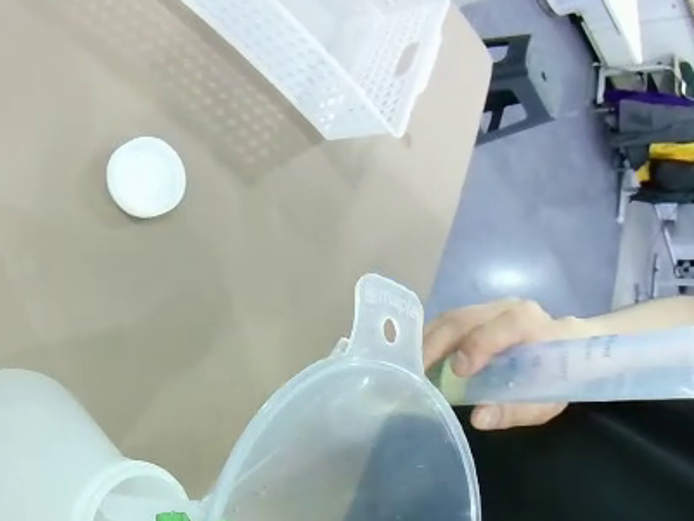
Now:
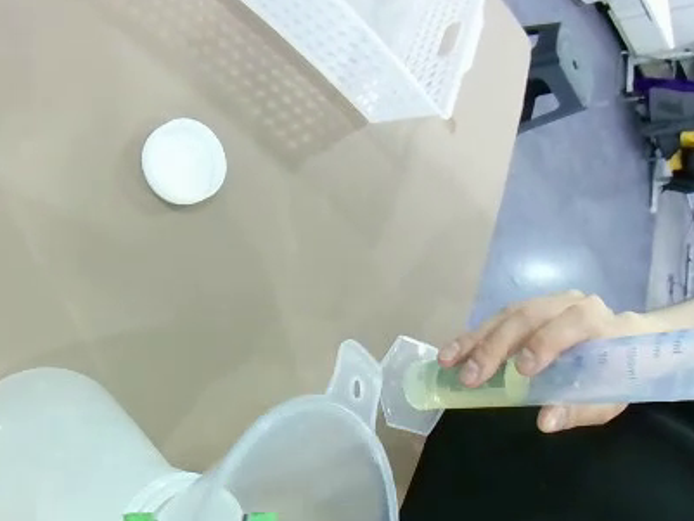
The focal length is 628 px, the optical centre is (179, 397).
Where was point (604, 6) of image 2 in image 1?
[578, 17]
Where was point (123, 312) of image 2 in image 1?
[85, 317]
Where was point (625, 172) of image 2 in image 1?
[593, 181]
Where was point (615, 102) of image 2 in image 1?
[585, 113]
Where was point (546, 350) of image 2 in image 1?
[479, 352]
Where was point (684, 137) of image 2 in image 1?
[653, 149]
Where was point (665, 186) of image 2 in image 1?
[632, 196]
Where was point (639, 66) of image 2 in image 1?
[610, 78]
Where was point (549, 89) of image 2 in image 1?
[517, 99]
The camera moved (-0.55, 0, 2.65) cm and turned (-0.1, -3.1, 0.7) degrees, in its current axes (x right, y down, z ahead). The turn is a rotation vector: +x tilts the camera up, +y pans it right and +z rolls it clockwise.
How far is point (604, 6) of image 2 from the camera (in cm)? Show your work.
Same point in image 1: (578, 17)
Lens distortion: too large to triangulate
Depth ≈ 242.2 cm
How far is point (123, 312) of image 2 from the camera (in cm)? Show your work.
Same point in image 1: (85, 317)
Lens distortion: small
Without the rotation = (85, 317) rotated by (0.1, 3.1, -0.7) degrees = (119, 317)
Parallax in y = 317 - 312 = 5 px, too small to triangulate
Depth ≈ 36.5 cm
